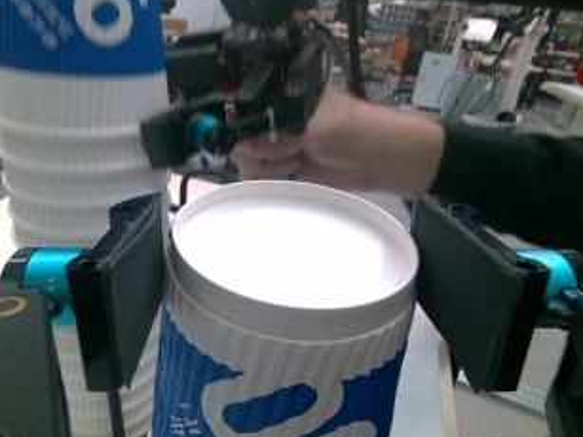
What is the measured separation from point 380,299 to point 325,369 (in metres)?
0.017

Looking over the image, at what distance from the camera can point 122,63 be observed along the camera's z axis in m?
0.156

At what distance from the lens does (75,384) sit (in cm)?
21.1

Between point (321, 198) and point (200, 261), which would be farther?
point (321, 198)

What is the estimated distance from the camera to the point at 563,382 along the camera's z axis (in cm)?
7.3

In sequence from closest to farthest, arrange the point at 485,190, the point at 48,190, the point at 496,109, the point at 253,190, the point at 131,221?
the point at 131,221 < the point at 253,190 < the point at 48,190 < the point at 485,190 < the point at 496,109

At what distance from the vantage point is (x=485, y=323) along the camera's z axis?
79 millimetres

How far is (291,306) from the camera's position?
0.075 m

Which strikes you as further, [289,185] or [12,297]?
[289,185]

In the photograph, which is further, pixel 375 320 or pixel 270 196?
pixel 270 196

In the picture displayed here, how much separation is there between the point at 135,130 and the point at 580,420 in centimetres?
16.6

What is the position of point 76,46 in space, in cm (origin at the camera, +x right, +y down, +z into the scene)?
(-7.9, -6.4, 14.5)

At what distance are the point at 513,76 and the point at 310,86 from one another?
303.9 centimetres

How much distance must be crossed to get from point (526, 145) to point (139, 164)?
10.23 inches

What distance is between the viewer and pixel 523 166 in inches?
11.65

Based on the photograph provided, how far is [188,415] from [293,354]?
1.20 inches

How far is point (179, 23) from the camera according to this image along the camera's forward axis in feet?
8.245

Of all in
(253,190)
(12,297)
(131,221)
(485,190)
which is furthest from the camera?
(485,190)

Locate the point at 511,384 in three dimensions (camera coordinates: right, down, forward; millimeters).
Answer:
(40, 30, 78)

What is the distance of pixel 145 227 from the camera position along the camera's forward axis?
0.085 m

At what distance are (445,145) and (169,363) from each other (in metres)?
0.255

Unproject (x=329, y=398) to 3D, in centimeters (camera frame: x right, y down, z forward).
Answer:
(0.7, 3.5, 8.1)

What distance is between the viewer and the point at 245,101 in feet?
0.607
